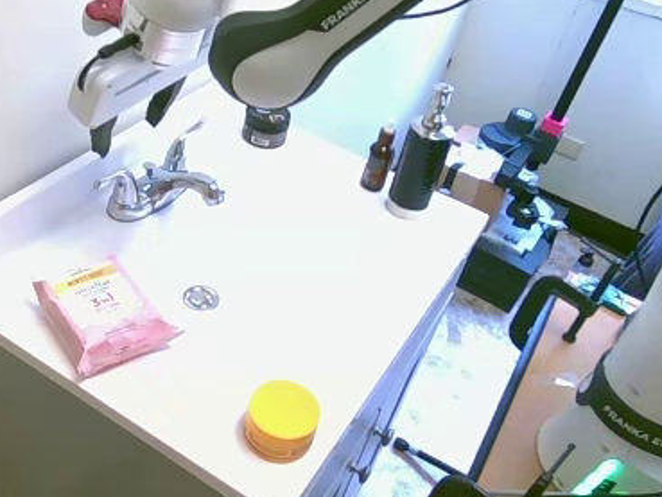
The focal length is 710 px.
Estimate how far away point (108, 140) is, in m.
0.81
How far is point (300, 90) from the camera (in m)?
0.61
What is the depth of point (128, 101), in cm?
74.8
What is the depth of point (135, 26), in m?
0.68
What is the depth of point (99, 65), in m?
0.67
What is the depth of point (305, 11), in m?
0.56
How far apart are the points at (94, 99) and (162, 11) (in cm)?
10.9
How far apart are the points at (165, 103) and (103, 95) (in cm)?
16.8
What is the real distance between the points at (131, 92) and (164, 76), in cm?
5.0
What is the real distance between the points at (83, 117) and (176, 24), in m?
0.14
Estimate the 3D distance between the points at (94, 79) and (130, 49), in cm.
4.6
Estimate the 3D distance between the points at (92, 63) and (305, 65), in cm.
21.1
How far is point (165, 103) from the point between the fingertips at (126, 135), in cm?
6.4
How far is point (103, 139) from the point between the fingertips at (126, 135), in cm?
6.8
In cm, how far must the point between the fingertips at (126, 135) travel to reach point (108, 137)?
6.9
